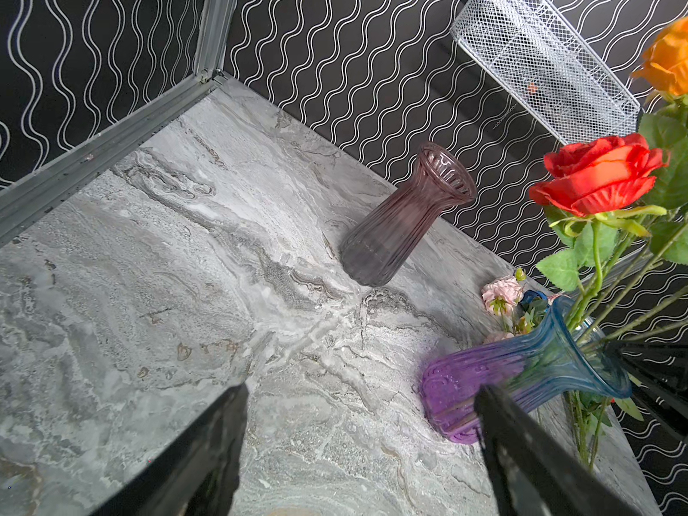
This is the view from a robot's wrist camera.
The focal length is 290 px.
the camera and pixel (268,256) more than 20 centimeters apart?
=> Yes
Is pixel (290,291) set back farther from the camera than pixel (505,160)?
=> No
Pixel (575,469) closer than pixel (391,228)?
=> Yes
Give an estimate of the distance between pixel (35,99) and pixel (391,228).
=> Estimated: 41.5 centimeters.
